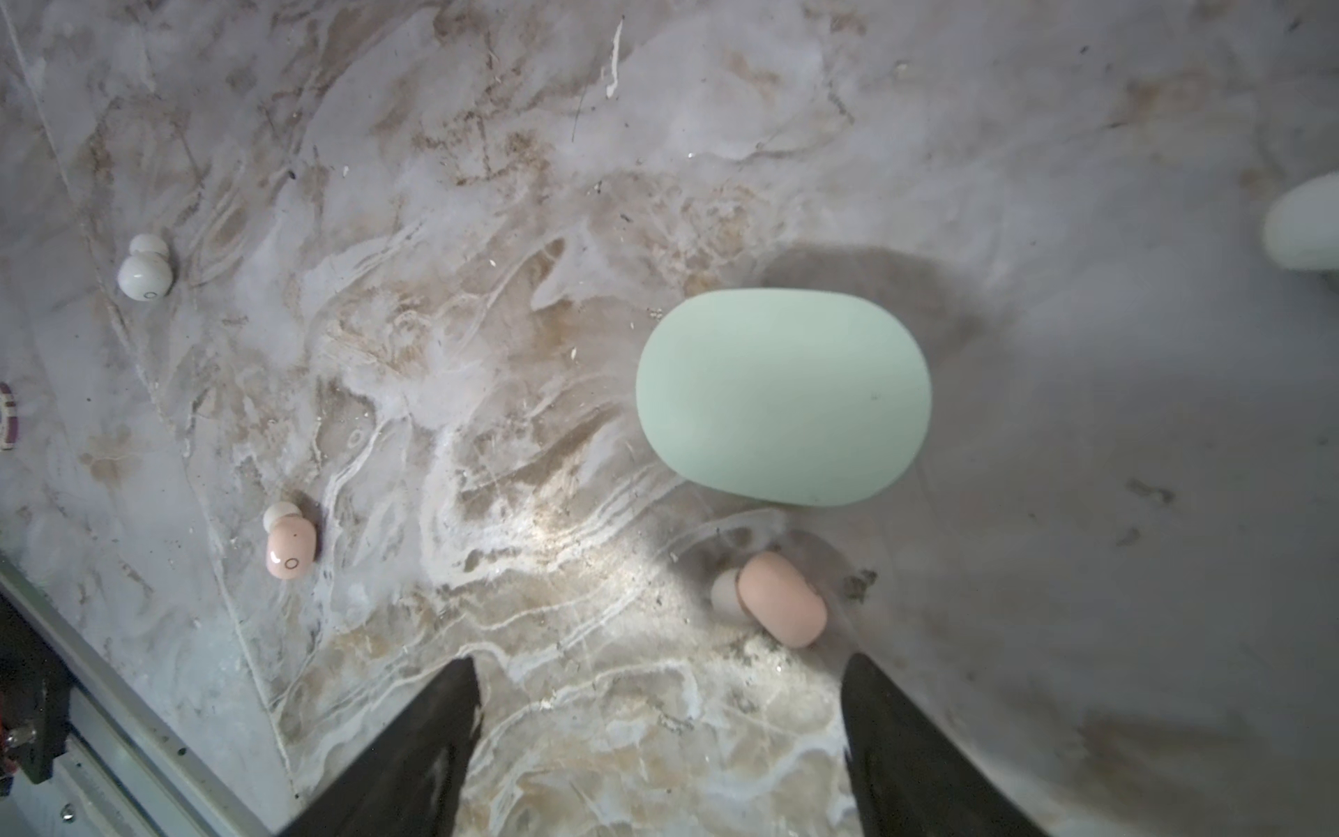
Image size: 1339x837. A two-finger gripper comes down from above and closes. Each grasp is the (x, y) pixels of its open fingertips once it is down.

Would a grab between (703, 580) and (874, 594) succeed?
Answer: Yes

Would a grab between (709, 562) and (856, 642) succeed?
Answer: Yes

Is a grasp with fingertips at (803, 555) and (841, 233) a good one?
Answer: Yes

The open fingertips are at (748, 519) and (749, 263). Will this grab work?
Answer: Yes

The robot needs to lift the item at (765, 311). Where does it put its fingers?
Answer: [[759, 528], [798, 250]]

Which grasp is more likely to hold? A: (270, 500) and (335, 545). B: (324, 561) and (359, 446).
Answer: A

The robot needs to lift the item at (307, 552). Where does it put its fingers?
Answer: [[271, 500], [329, 566]]

